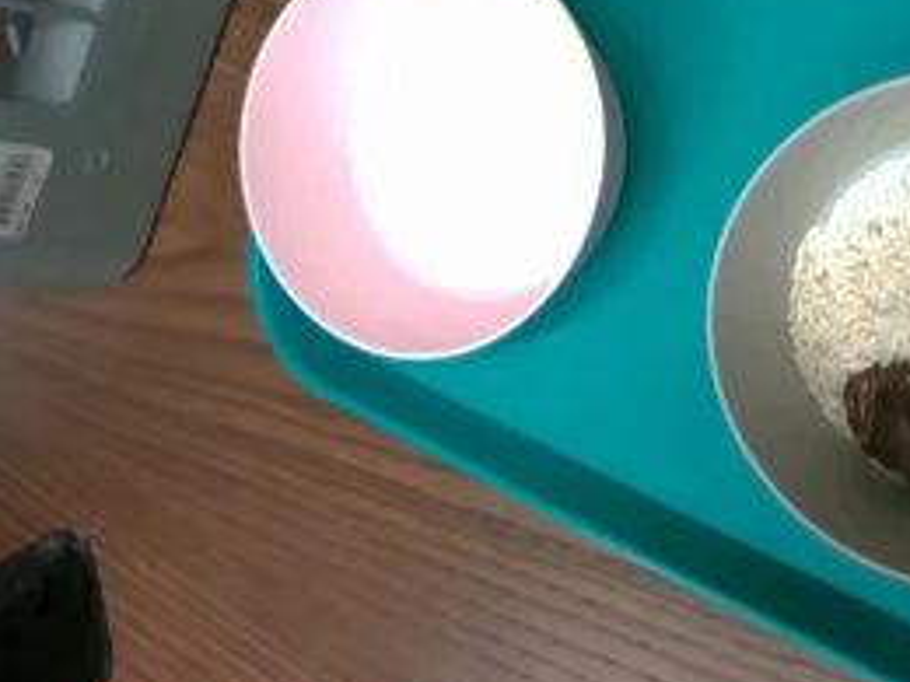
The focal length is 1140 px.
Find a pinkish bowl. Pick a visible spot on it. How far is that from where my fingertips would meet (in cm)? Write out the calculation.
Where the fingertips would meet: at (540, 601), depth ≈ 9.5 cm
Pinkish bowl: at (432, 120), depth ≈ 35.9 cm
Forward = object depth - fingertip depth = 35.9 - 9.5 = 26.4 cm
Right of the fingertips ≈ -3.5 cm
Down from the fingertips ≈ -5.5 cm
Distance = sqrt(forward^2 + right^2 + down^2) = sqrt(26.4^2 + (-3.5)^2 + (-5.5)^2) = 27.2 cm
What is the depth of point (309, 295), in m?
0.335
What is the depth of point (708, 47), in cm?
33.1
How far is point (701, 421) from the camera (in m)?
0.332
